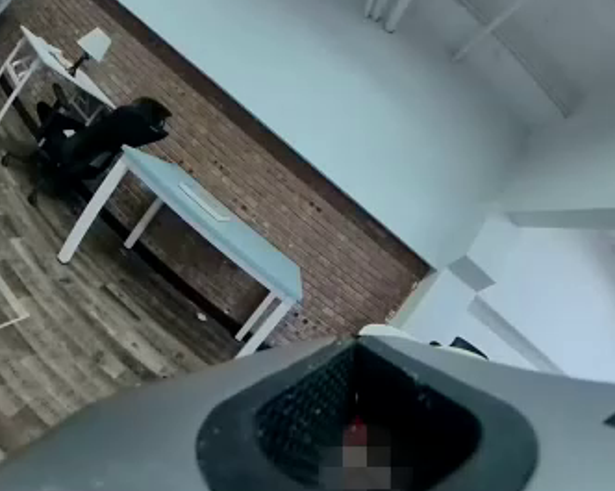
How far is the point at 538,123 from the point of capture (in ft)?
6.45

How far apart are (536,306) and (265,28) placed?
3.50m

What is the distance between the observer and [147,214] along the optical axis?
2146 millimetres

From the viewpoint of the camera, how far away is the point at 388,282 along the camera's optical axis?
2.35 metres

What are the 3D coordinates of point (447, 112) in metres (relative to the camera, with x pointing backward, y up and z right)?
(-2.058, 1.157, 1.213)

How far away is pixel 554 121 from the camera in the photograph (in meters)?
1.79

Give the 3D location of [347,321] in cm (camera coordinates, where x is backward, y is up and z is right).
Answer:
(-238.0, -65.4, 32.7)

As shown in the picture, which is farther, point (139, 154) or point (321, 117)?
point (321, 117)

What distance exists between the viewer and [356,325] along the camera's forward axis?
2389 millimetres

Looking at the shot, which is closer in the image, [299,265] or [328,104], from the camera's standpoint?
[328,104]

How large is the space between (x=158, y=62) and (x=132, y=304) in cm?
197.8

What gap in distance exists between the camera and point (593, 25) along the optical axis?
0.95 m

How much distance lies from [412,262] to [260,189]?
1.43 m

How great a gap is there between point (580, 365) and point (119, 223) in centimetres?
492.1

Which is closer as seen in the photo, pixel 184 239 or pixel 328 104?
pixel 328 104

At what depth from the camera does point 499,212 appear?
197.3 centimetres

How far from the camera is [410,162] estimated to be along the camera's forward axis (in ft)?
6.89

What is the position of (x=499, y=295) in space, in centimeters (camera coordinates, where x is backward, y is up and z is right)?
(-209.0, -49.2, 162.5)

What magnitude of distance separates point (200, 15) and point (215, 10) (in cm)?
13.6

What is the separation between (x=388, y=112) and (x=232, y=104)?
4.255ft

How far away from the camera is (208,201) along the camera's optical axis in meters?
1.73
